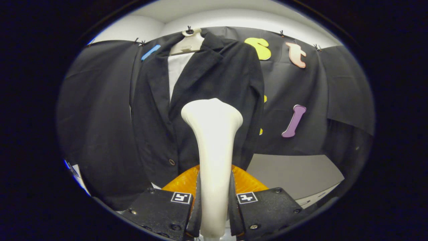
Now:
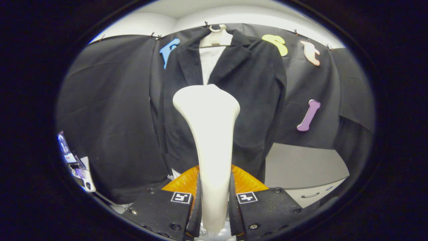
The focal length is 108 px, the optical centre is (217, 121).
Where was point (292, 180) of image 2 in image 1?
hidden
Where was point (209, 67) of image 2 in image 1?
[176, 77]
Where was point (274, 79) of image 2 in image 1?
[248, 86]
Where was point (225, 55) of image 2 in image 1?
[192, 62]
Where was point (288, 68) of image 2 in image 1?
[270, 72]
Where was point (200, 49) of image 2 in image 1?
[170, 57]
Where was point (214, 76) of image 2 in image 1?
[178, 88]
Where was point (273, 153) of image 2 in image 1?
[255, 164]
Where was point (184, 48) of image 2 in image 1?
[153, 57]
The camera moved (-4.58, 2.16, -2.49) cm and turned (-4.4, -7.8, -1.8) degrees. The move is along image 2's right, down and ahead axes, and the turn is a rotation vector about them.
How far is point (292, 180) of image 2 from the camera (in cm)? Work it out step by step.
Match in image 1: hidden, so can't triangulate
Estimated depth ≈ 22.0 cm
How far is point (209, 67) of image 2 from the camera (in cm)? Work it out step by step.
Match in image 1: (176, 77)
Lens distortion: too large to triangulate
Estimated depth ≈ 27.1 cm
